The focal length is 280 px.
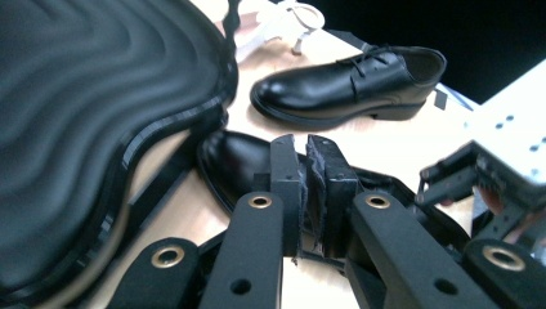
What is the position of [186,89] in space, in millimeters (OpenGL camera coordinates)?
(-79, 59, -252)

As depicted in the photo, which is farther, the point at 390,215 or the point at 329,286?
the point at 329,286

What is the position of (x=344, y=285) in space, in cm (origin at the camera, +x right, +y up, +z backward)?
(7.7, -14.0, -29.9)

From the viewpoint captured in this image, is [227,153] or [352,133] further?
[352,133]

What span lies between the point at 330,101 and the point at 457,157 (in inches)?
6.71

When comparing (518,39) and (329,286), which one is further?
(518,39)

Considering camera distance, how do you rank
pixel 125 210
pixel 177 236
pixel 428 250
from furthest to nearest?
1. pixel 177 236
2. pixel 125 210
3. pixel 428 250

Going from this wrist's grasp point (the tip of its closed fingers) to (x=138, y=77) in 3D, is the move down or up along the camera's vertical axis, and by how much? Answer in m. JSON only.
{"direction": "up", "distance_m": 0.073}

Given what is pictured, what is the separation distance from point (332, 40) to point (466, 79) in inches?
42.75

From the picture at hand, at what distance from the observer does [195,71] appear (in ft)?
0.867

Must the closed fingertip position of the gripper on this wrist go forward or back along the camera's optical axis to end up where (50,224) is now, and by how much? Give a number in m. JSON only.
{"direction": "forward", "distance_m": 0.053}

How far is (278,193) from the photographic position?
0.079m

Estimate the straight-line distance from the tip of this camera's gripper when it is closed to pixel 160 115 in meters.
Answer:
0.158

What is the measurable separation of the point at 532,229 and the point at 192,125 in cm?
26.0

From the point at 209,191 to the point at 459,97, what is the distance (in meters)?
1.466

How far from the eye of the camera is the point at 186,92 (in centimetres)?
25.1

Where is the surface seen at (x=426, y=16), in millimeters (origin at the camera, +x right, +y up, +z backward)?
(632, 571, -1140)

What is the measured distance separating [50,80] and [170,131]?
8.7 cm

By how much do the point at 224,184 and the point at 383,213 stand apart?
0.765ft

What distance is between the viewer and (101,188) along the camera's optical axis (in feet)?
0.603

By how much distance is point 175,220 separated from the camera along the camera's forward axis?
0.294m

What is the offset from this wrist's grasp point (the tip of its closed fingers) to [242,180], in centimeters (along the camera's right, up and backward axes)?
(-4.0, -1.9, -16.5)

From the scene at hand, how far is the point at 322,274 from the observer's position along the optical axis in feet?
0.982

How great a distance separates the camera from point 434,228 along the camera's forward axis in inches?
9.47

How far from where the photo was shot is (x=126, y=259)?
265 mm

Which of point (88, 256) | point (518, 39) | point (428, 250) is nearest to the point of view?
point (428, 250)

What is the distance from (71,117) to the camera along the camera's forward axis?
0.645ft
